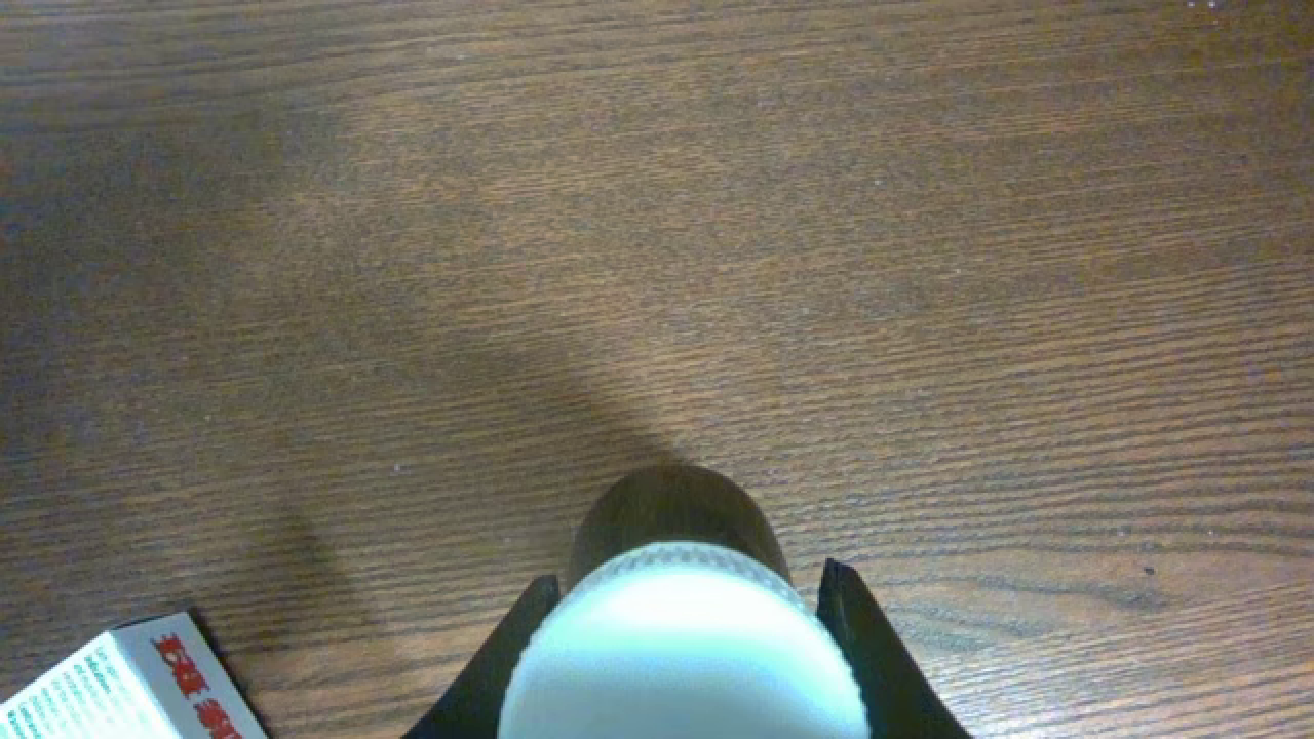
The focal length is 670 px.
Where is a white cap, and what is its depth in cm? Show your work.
Pixel: (682, 649)
Opposite edges: (530, 640), (832, 640)
Size in the image = 832 - 530 = 302 px
Actual size ≈ 2.7 cm
Depth = focal length × actual size / size in the image = 670 × 2.7 / 302 = 6.0 cm
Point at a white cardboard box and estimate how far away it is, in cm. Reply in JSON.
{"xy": [144, 686], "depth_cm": 12.4}
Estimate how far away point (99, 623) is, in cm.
14.8
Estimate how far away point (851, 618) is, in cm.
7.3
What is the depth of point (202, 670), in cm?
13.9
